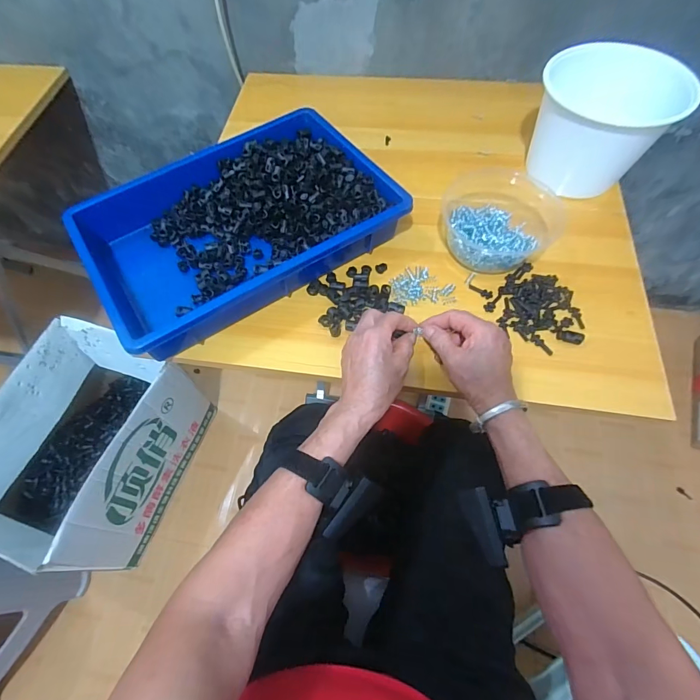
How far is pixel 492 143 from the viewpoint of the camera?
0.640 meters

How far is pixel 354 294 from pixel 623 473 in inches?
32.58

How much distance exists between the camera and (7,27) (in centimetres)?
71.4

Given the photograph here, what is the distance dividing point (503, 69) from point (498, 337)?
57.8 cm

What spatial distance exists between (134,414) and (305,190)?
0.466m

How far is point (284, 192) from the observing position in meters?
0.521

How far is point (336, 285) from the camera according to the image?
0.487 meters

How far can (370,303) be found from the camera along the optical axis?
470 millimetres

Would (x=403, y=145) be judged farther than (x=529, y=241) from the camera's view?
Yes

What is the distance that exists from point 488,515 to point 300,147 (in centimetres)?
51.0

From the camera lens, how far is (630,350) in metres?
0.451

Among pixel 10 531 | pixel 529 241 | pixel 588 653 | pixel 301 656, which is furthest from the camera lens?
pixel 10 531

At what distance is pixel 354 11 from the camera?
0.659 metres

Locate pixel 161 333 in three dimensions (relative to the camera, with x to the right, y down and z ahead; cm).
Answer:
(-19.8, -1.5, 39.0)

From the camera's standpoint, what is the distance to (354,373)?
38.0cm

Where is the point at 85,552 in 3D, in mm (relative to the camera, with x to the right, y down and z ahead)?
(-450, 345, 597)

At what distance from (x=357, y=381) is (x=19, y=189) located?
1215 mm

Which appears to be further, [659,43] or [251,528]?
[659,43]

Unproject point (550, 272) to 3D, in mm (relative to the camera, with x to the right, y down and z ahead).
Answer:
(245, -92, 508)

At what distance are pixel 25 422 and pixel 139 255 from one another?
18.51 inches

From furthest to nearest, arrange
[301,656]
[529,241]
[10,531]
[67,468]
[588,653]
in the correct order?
[67,468]
[10,531]
[529,241]
[301,656]
[588,653]

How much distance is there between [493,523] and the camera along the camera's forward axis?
1.125ft

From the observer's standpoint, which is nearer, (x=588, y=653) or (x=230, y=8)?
(x=588, y=653)
